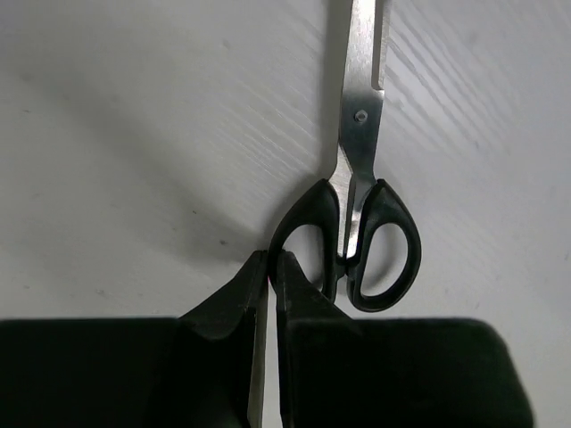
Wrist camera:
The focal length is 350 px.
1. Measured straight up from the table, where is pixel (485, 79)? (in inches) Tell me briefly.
It's 0.0 inches up.
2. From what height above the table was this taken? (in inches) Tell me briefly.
The camera is at 5.2 inches.
